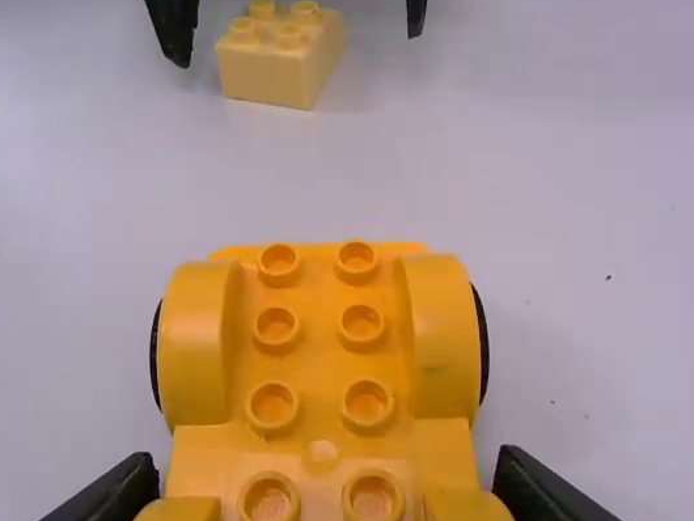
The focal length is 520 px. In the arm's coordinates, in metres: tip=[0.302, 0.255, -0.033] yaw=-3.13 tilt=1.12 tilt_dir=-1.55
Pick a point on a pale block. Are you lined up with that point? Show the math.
Pale block: pixel (269, 68)
Where the gripper would land if it went straight down: (327, 478)
Error right in the picture ≈ -0.018 m
Error up in the picture ≈ 0.133 m
Picture right, in the arm's axes = (cos(yaw), sin(yaw)) = (cos(-3.13), sin(-3.13)) = (-1.000, -0.012)
Picture up, in the arm's axes = (-sin(yaw), cos(yaw)) = (0.012, -1.000)
Move = error right · picture right + error up · picture up = -0.018 · (-1.000, -0.012) + 0.133 · (0.012, -1.000) = (0.020, -0.133) m
Target = tip + move = (0.302, 0.255) + (0.020, -0.133) = (0.322, 0.122) m
Distance to move = √(0.020² + (-0.133)²) = 0.134 m
Lined up (within 0.02 m)? 0.134 ≥ 0.02, so no
